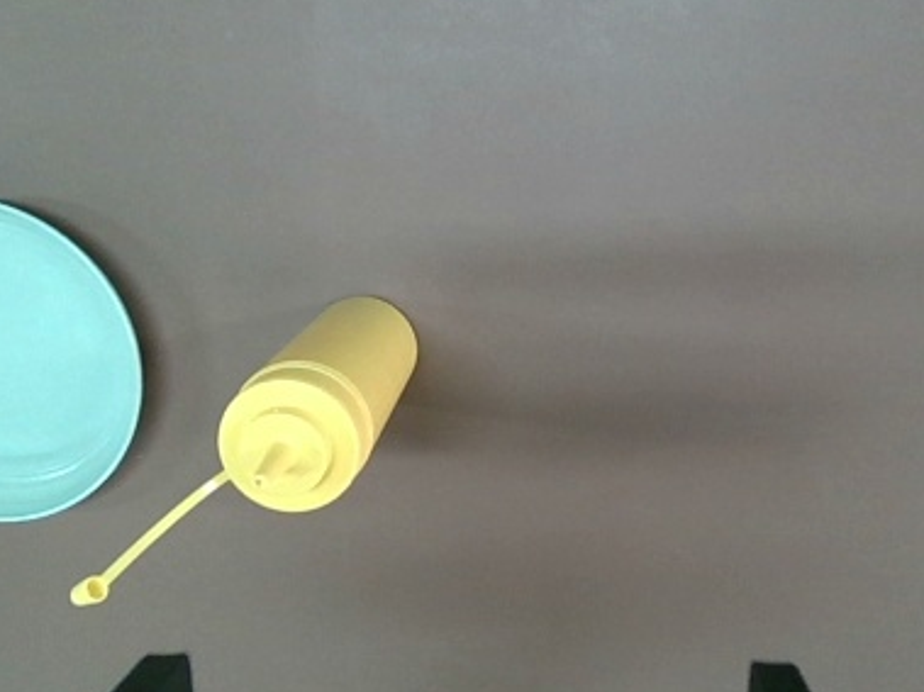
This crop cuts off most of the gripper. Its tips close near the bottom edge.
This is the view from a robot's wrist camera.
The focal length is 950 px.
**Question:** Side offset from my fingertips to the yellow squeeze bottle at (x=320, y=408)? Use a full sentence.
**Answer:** The off-center distance of the yellow squeeze bottle at (x=320, y=408) from the gripper centerline is 8.0 cm to the left.

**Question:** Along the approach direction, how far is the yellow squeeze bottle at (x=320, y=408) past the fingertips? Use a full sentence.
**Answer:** The remaining forward travel before the fingers are even with the yellow squeeze bottle at (x=320, y=408) is 23.4 cm.

